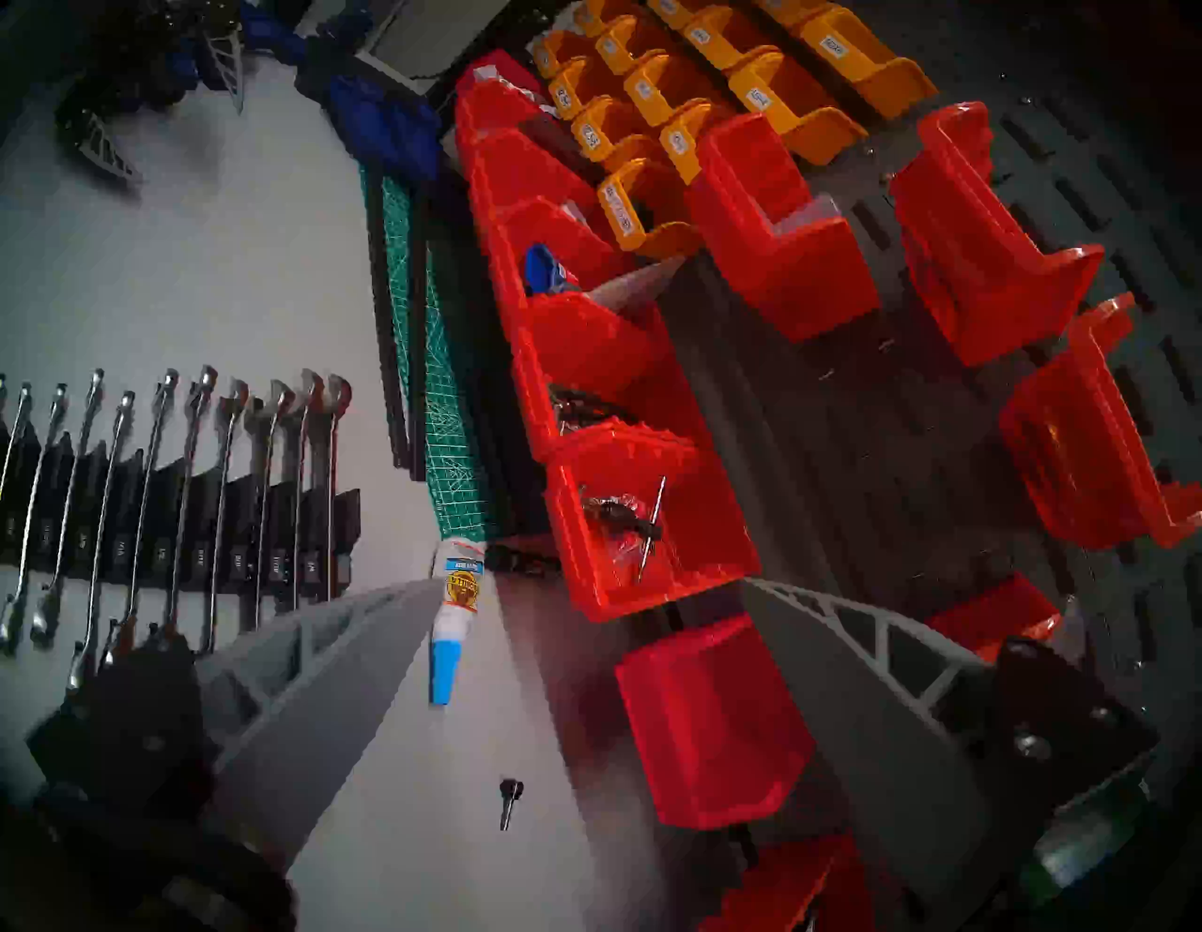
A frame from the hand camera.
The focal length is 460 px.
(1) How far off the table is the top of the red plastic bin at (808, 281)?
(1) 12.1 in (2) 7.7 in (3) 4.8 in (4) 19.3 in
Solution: (1) 12.1 in
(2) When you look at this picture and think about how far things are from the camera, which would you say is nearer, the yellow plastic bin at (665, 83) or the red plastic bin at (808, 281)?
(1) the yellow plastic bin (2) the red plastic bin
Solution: (2) the red plastic bin
